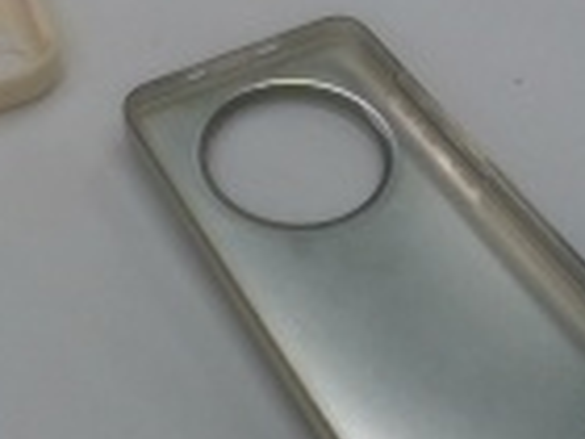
does the point at (357, 56) exceed 7.6 inches in distance from the camera
Answer in JSON.
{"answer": true}
Taking 5 inches as the threshold, is the point at (457, 56) beyond it from the camera? Answer in JSON.
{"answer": true}
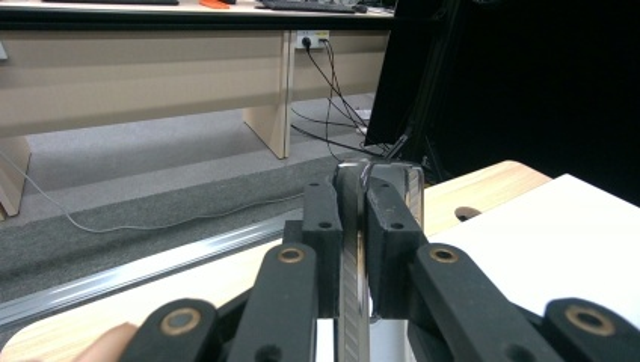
does the point at (400, 61) exceed 130 inches in distance from the camera
Answer in JSON.
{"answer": false}
Taking 32 inches as the threshold, is the point at (169, 50) beyond it from the camera? Answer in JSON.
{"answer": true}
